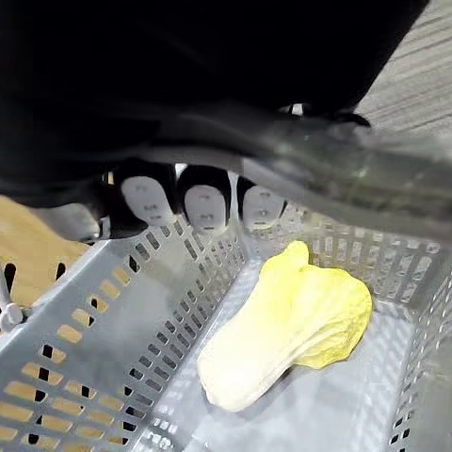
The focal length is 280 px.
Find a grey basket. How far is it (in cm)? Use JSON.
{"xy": [95, 376], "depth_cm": 23.1}
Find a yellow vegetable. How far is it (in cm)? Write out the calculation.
Pixel: (321, 327)
Endpoints: (233, 411), (335, 270)
Apparent span = sqrt((335 - 233)^2 + (411 - 270)^2) = 174 px
True span: about 16.9 cm
Depth = focal length * true span / apparent span = 280 * 16.9 / 174 = 27.2 cm
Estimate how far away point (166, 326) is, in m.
0.292
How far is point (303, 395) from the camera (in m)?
0.274
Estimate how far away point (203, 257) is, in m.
0.315
